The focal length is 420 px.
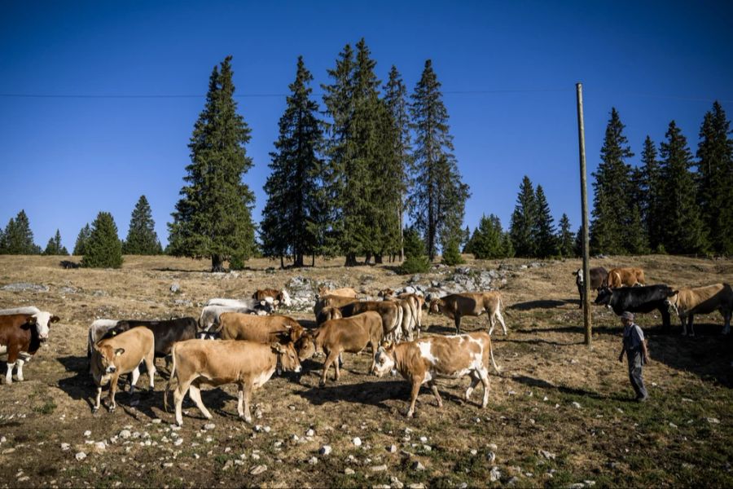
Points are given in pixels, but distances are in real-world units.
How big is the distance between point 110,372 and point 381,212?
104ft

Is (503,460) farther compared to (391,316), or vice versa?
(391,316)

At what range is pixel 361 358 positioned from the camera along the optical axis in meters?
14.1

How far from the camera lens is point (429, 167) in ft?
142

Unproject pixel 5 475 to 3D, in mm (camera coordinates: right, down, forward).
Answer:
(-5641, 3606, 6492)

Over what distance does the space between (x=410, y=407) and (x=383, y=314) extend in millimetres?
5561

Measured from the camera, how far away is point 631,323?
10.9 m

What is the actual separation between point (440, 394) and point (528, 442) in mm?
3008

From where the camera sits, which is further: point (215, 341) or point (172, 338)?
point (172, 338)

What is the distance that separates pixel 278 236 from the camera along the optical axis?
40844 millimetres

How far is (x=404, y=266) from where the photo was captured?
110 ft

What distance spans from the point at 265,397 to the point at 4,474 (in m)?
5.02

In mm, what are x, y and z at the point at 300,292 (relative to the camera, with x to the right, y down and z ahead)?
(-4279, 3124, 26797)

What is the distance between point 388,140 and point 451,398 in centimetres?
3732

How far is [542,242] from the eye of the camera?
6538 cm

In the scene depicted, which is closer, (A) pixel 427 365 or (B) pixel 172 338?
(A) pixel 427 365

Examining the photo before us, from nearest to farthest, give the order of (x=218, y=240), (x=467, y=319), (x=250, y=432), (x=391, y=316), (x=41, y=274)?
(x=250, y=432)
(x=391, y=316)
(x=467, y=319)
(x=41, y=274)
(x=218, y=240)

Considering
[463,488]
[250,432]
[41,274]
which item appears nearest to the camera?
[463,488]

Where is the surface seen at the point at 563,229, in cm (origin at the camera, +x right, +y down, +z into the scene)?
(3596, -275, 7600)

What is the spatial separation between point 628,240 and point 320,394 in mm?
60451

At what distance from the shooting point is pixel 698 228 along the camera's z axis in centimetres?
5212

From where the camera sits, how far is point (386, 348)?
9836 mm

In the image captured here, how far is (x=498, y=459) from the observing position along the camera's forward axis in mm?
7227
